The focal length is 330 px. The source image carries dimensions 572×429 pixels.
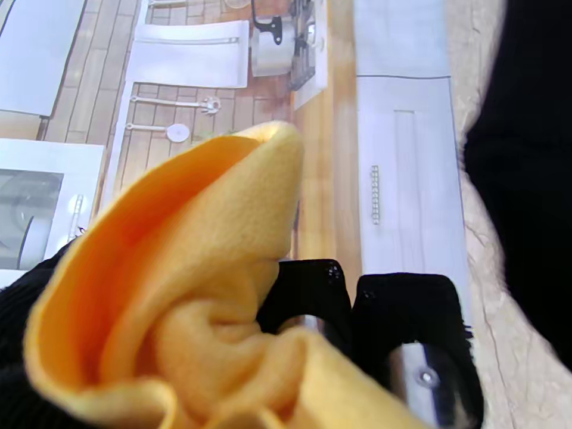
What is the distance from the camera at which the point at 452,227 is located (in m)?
0.430

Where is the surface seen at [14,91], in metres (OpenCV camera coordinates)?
(-0.377, -0.172, 0.414)

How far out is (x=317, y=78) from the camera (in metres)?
0.477

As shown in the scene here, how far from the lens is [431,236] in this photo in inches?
16.95

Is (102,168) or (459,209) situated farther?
(459,209)

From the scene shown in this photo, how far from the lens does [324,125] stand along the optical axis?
0.466m

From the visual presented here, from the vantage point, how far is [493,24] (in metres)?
0.378

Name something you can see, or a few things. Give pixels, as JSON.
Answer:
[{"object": "bunched soft yellow cloth", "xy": [185, 261]}]

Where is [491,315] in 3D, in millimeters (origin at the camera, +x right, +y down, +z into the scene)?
(207, 103, 352)

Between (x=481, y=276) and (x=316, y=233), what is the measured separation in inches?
7.19

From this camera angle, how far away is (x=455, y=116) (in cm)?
45.1

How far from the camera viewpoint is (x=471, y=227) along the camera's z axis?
0.398m

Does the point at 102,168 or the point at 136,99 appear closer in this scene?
the point at 102,168

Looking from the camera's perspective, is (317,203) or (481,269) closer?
(481,269)

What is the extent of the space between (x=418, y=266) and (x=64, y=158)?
1.545 ft

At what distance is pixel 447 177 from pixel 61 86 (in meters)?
0.541

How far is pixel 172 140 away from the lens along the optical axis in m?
0.433

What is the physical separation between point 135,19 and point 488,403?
2.228ft
